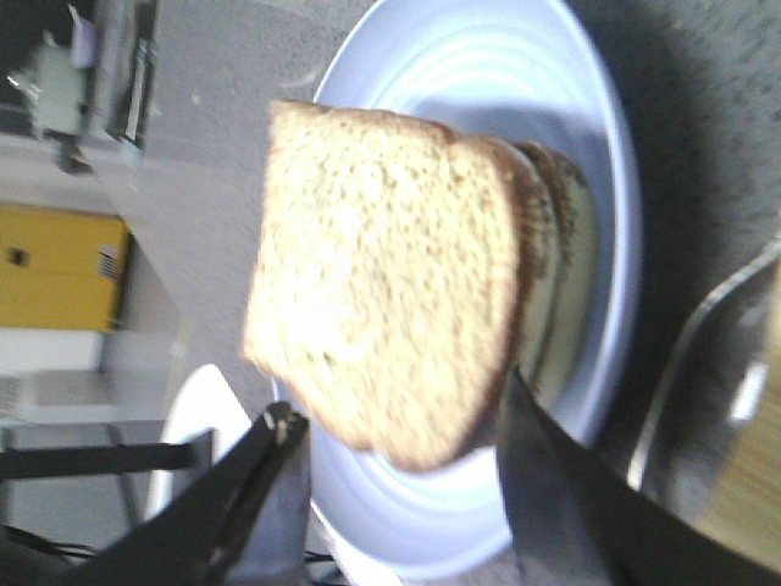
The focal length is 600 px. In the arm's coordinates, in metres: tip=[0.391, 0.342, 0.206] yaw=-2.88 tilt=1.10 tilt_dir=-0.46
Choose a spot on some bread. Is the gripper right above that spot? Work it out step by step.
Bread: at (405, 280)
Spot straight below the gripper: (661, 441)
Offset right in the picture ≈ -0.039 m
Offset up in the picture ≈ 0.047 m
Picture right, in the arm's axes = (cos(yaw), sin(yaw)) = (cos(-2.88), sin(-2.88)) = (-0.966, -0.259)
Picture up, in the arm's axes = (-sin(yaw), cos(yaw)) = (0.259, -0.966)
Move = offset right × picture right + offset up × picture up = -0.039 × (-0.966, -0.259) + 0.047 × (0.259, -0.966) = (0.050, -0.035) m
Target = tip + move = (0.391, 0.342) + (0.050, -0.035) = (0.441, 0.307) m
Distance to move = √(0.050² + (-0.035)²) = 0.061 m
Lined up (within 0.02 m)? 0.061 ≥ 0.02, so no
